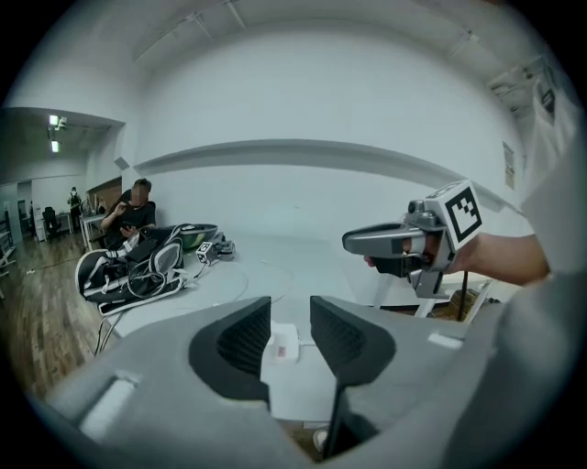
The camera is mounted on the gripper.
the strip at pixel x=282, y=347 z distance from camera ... 23 cm.
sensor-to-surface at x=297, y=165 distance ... 104 cm.
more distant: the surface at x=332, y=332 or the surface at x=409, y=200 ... The surface at x=409, y=200.
